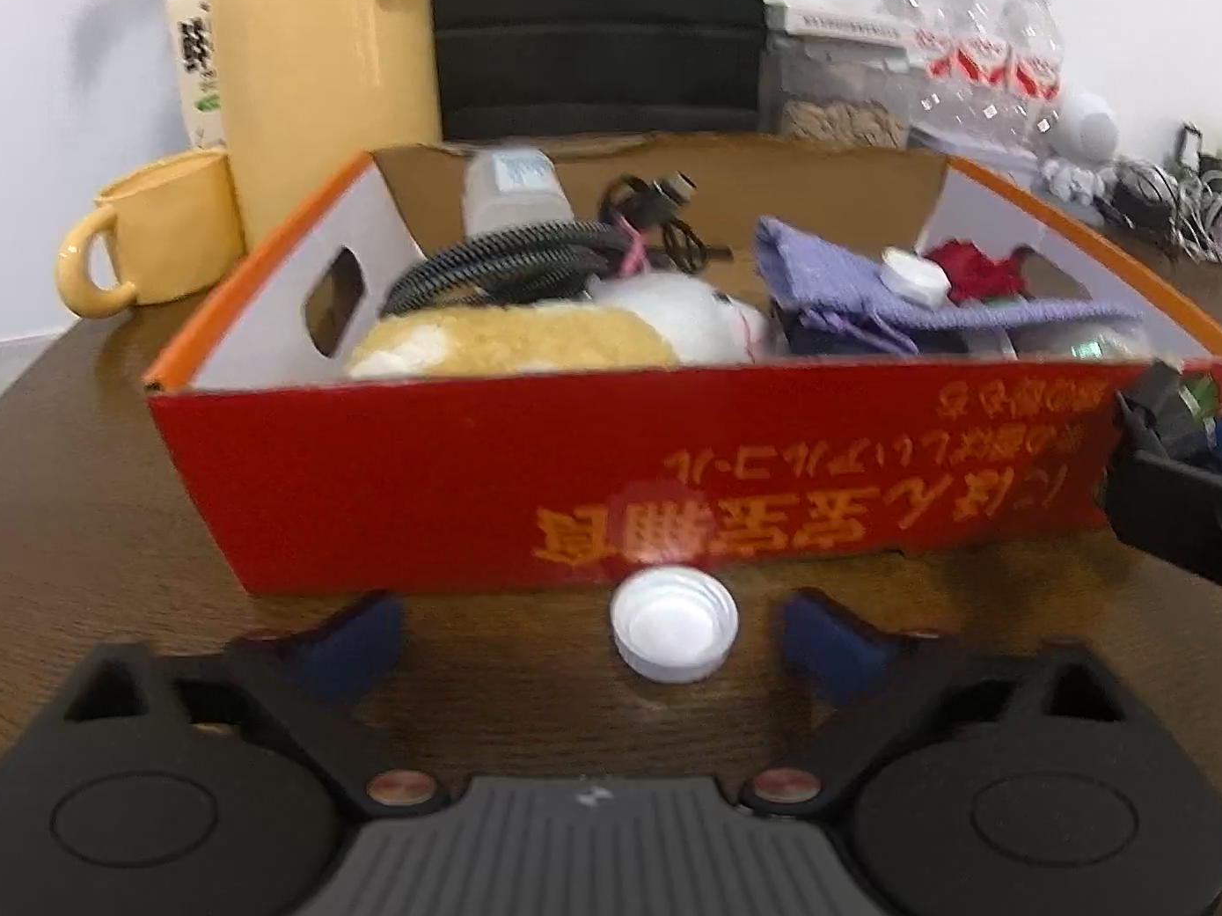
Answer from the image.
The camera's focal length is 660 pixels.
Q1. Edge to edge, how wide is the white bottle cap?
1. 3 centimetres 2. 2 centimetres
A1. 1. 3 centimetres

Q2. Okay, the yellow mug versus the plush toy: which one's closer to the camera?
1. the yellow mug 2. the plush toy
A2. 2. the plush toy

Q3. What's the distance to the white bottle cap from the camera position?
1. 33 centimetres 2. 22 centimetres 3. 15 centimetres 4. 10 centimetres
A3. 3. 15 centimetres

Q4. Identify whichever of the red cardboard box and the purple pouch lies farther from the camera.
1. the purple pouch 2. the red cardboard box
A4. 1. the purple pouch

